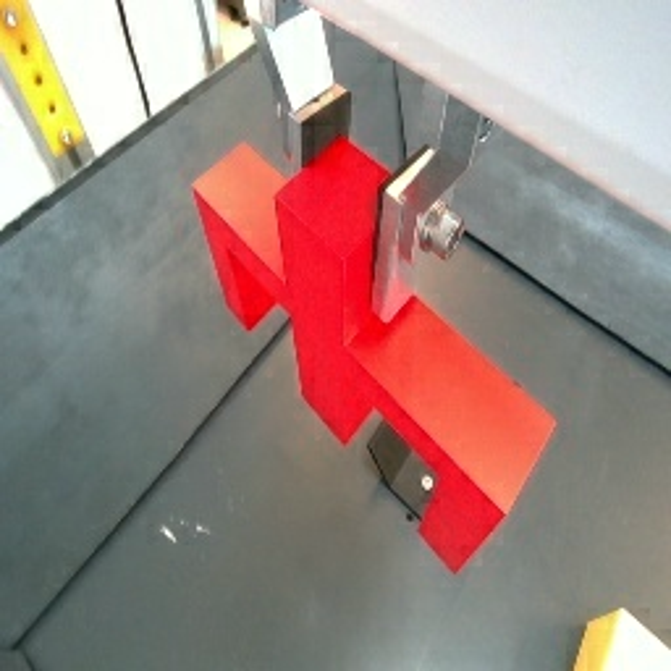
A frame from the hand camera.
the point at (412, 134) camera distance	534 millimetres
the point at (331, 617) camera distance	341 millimetres
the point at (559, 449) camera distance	398 millimetres
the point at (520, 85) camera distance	62 millimetres
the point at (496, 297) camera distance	482 millimetres
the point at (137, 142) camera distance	394 millimetres
